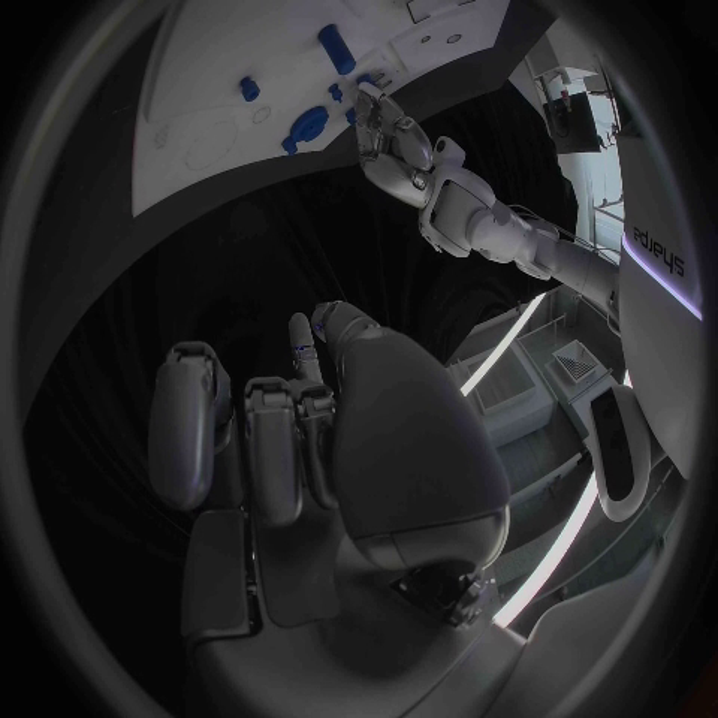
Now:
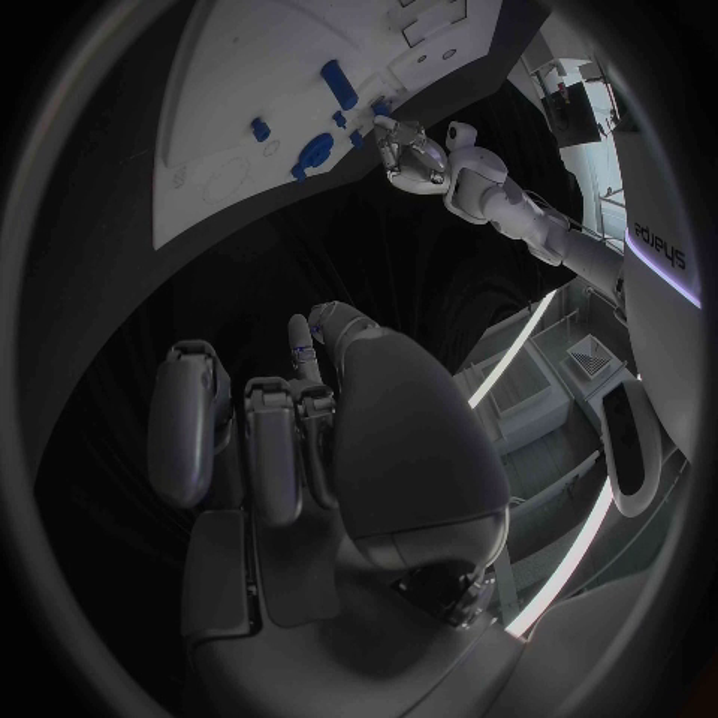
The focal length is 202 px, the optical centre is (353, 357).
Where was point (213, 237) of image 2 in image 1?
[197, 209]
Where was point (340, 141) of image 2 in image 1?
[335, 117]
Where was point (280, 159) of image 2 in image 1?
[271, 128]
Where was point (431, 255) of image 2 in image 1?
[423, 247]
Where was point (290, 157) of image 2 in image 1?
[282, 128]
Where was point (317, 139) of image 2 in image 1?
[311, 112]
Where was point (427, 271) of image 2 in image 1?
[417, 263]
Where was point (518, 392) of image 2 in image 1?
[503, 391]
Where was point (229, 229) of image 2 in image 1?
[215, 202]
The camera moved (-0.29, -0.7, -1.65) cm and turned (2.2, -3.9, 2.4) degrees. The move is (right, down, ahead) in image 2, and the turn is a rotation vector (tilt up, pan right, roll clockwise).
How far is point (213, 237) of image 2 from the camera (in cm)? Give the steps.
Match in image 1: (197, 209)
Lens distortion: too large to triangulate
Depth ≈ 28.7 cm
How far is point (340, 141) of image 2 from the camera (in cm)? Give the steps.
Match in image 1: (335, 117)
Lens distortion: too large to triangulate
Depth ≈ 28.7 cm
